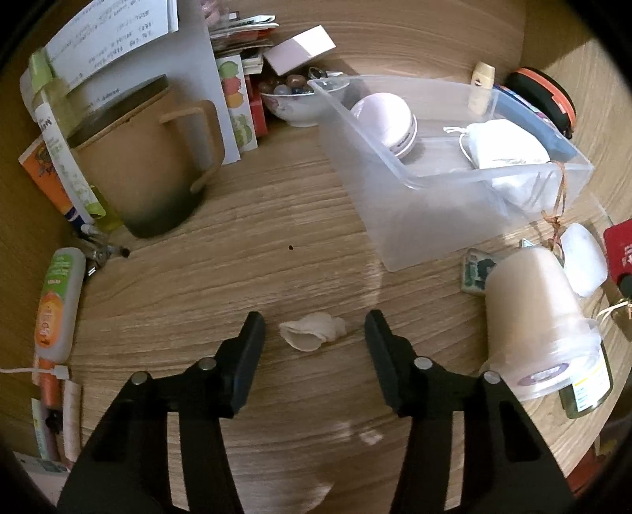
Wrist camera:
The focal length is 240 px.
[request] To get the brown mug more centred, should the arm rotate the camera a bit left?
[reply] yes
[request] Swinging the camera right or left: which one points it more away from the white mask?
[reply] left
